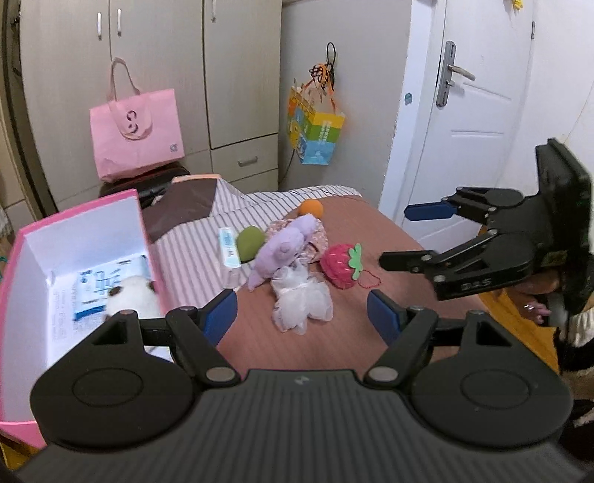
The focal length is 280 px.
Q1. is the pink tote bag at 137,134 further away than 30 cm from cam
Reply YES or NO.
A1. YES

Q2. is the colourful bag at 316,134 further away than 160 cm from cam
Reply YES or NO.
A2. NO

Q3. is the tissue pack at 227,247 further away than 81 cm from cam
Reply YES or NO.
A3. NO

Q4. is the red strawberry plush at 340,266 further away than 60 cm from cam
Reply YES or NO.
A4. NO

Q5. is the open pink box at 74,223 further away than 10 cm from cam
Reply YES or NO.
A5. YES

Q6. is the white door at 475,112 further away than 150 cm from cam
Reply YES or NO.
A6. NO

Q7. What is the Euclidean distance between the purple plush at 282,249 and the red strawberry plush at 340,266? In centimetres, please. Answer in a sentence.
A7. The distance of the purple plush at 282,249 from the red strawberry plush at 340,266 is about 9.0 cm.

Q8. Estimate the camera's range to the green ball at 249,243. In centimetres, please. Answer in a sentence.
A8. The camera is separated from the green ball at 249,243 by 38.5 cm.

